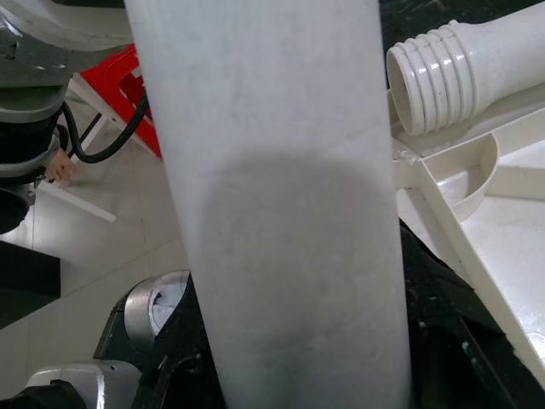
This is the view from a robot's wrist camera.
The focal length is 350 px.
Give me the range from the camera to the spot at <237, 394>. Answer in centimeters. About 6.1 cm
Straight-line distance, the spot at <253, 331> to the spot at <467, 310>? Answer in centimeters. About 3.8 cm
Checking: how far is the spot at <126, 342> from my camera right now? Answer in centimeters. About 32.9 cm
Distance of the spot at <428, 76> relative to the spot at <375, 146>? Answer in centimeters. About 24.4 cm
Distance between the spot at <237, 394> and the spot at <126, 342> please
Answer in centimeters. About 31.6 cm
